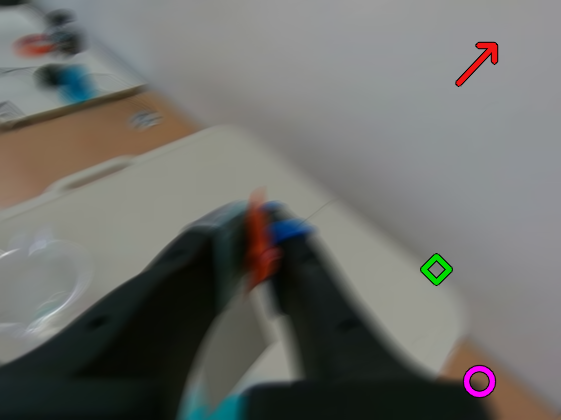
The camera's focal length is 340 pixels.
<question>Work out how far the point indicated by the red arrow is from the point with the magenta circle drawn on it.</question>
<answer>The 3D distance between the point indicated by the red arrow and the point with the magenta circle drawn on it comes to 23.9 in.</answer>
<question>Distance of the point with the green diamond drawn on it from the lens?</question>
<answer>The point with the green diamond drawn on it sits 26.9 in from the camera.</answer>
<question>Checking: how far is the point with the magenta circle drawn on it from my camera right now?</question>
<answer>The z-distance from the camera to the point with the magenta circle drawn on it is 26.2 in.</answer>
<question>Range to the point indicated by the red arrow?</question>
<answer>The estimated depth of the point indicated by the red arrow from the camera is 17.8 in.</answer>
